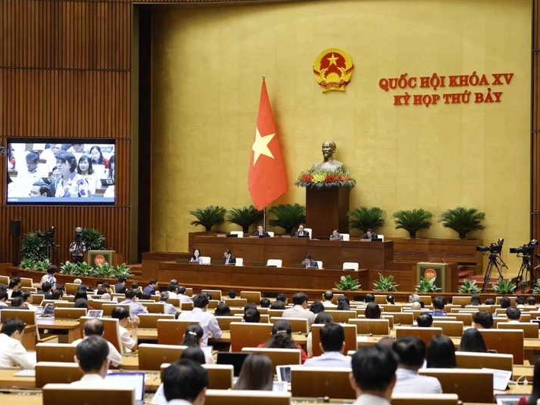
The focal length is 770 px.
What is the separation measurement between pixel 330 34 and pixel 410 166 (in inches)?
154

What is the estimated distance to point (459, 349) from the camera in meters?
5.62

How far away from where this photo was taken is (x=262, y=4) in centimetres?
2007

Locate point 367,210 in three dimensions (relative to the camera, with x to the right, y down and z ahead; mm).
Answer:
(2310, 191, 18378)

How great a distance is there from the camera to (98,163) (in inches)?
778

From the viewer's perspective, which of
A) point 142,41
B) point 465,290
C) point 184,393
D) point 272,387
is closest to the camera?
point 184,393

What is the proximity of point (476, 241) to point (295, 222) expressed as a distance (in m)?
4.36

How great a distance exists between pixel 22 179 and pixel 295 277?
8.18m

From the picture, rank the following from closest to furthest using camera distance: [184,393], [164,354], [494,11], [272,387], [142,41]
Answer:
1. [184,393]
2. [272,387]
3. [164,354]
4. [494,11]
5. [142,41]

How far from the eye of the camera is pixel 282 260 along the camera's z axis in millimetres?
16668

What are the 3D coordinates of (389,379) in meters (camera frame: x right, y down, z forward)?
(0.49, 0.72, 3.17)

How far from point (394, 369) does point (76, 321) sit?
617 centimetres

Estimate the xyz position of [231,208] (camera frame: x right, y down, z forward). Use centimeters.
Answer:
(-99, 17, 2031)

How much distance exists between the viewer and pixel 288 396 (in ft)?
11.9

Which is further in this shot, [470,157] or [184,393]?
[470,157]

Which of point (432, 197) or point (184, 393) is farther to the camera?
point (432, 197)

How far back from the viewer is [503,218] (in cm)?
1751

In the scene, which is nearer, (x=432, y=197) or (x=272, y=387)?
(x=272, y=387)

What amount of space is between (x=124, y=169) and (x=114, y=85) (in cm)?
214

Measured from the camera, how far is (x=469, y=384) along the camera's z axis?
444 cm

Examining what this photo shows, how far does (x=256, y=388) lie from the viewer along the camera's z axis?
4.13 m

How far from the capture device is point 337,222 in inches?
713

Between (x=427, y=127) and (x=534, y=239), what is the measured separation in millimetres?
4125
